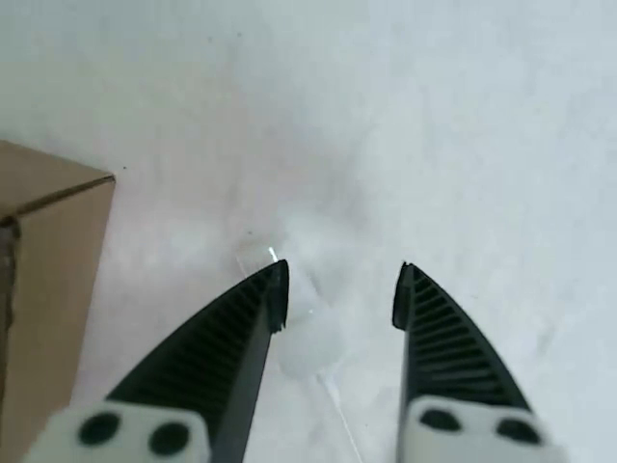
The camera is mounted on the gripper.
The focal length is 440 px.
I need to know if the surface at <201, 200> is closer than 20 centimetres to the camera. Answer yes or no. yes
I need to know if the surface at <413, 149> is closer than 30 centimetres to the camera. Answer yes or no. yes
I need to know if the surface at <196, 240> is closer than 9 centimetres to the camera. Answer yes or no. no
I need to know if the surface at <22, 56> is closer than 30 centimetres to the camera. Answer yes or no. yes
